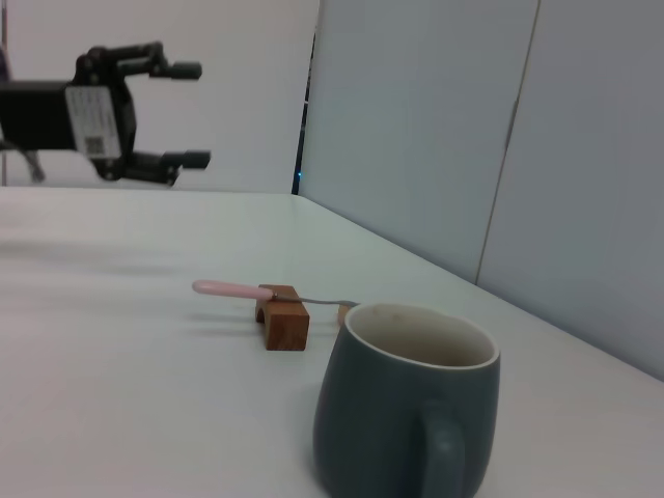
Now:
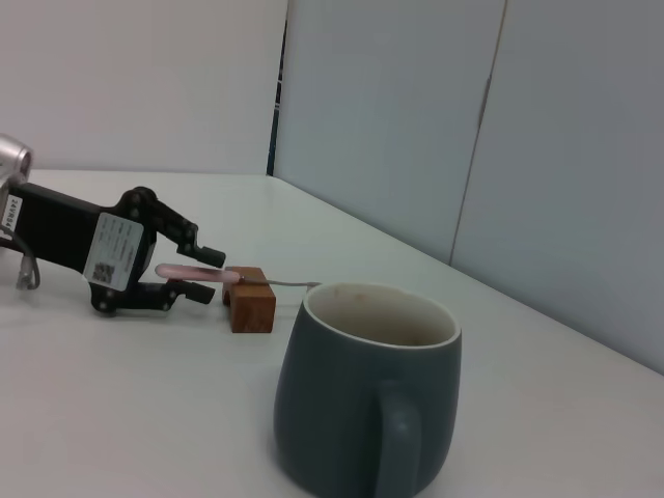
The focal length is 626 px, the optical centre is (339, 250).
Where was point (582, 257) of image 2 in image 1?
[612, 279]
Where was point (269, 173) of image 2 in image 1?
[294, 192]
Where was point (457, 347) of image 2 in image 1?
[496, 367]
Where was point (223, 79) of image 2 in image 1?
[252, 100]
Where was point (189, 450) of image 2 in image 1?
[231, 465]
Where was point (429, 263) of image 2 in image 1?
[455, 282]
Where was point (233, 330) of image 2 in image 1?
[268, 347]
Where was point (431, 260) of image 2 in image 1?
[457, 280]
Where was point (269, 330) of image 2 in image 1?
[302, 348]
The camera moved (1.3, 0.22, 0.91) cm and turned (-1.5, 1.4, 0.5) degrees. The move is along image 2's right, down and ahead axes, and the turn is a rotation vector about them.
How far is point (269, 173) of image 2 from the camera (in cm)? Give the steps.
Match in image 1: (294, 192)
Lens distortion: small
With the camera's turn undone = (294, 192) rotated by (1.5, -1.4, -0.5) degrees = (278, 176)
Parallax in x = 278 - 269 = 9 px, too small to triangulate
Depth by eye ~ 98.6 cm
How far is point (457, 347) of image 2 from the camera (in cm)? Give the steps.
Match in image 1: (496, 367)
Lens distortion: small
With the camera's turn undone = (496, 367) rotated by (1.5, -1.4, -0.5) degrees = (480, 348)
Parallax in x = 480 - 457 = 23 px
Pixels from centre = 480 - 339 = 141 px
Depth = (focal length * move right - pixels from centre * move ahead) / parallax = (626 * 1.3 - 141 * 0.91) / 23 = (813.8 - 128.31) / 23 = 685.49 / 23 = 29.8 cm
